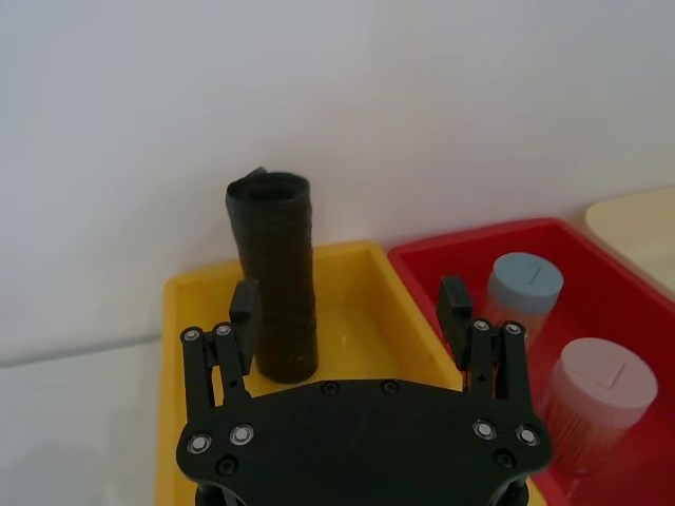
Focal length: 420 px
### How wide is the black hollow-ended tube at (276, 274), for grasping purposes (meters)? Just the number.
0.046

